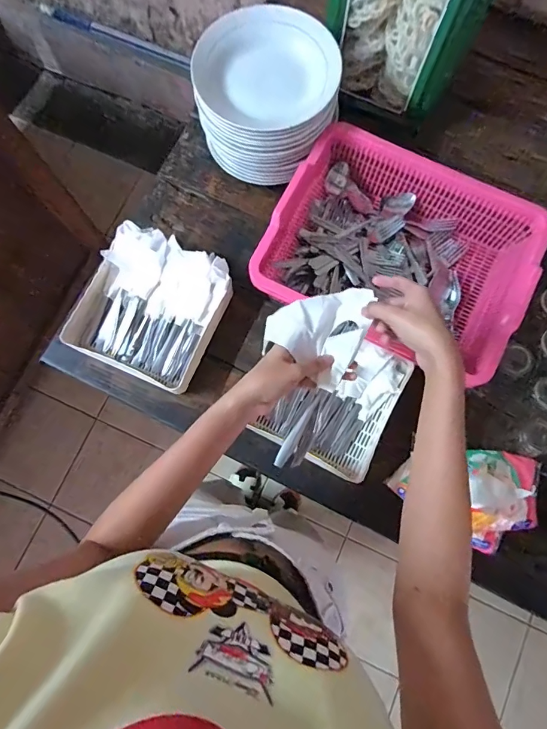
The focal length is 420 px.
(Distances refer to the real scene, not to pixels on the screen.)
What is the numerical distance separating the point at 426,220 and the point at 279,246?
27.7 cm

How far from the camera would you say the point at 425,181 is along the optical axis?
2.463 ft

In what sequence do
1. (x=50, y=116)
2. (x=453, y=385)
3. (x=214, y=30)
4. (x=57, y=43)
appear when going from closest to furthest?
(x=453, y=385)
(x=214, y=30)
(x=57, y=43)
(x=50, y=116)

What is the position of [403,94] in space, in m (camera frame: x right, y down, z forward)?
(0.235, -0.488, 0.759)

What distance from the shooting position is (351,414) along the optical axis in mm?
686

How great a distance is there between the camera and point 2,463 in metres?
1.27

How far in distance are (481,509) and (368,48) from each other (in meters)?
0.77

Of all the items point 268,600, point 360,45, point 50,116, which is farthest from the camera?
point 50,116

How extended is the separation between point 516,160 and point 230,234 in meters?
0.59

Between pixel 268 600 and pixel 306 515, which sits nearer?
pixel 268 600

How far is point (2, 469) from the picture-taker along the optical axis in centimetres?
127.6

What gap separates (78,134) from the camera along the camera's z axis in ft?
5.82

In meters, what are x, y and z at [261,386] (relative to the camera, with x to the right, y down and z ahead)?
(-0.012, 0.023, 0.437)

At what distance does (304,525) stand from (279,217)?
99.2 cm

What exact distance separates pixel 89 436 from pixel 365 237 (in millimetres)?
1069

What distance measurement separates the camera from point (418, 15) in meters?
0.64

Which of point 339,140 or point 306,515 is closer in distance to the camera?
point 339,140

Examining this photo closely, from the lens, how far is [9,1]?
4.879ft

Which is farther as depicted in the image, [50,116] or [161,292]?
[50,116]

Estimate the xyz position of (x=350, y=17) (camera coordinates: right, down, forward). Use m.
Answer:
(0.124, -0.559, 0.677)

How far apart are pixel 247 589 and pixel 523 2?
4.005ft

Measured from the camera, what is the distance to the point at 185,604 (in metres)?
0.24

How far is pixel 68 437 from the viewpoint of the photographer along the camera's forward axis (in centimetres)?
132.8
